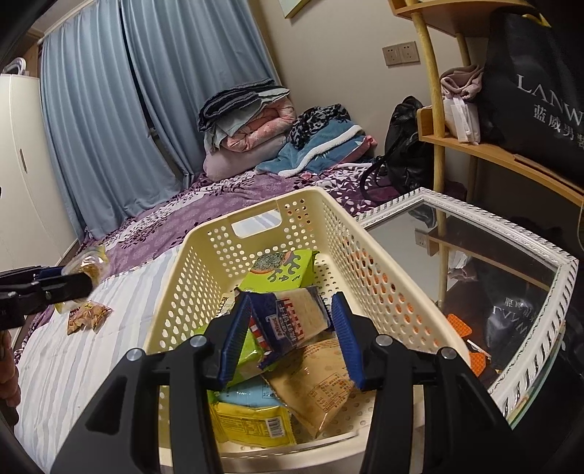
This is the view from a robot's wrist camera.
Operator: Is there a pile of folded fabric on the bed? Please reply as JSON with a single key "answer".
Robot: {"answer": "yes"}
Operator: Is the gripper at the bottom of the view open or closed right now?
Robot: It's open
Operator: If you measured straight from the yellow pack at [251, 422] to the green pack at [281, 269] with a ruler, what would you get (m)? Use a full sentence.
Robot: Taking depth into account, the yellow pack at [251, 422] and the green pack at [281, 269] are 0.18 metres apart.
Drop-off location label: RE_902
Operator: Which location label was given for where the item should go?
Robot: RE_902
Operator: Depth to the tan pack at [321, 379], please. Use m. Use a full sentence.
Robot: From where the picture was taken, the tan pack at [321, 379] is about 0.13 metres away.
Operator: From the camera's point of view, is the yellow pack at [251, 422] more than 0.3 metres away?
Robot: No
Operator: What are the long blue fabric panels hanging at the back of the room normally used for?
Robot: They are used to cover a window and block light or give privacy.
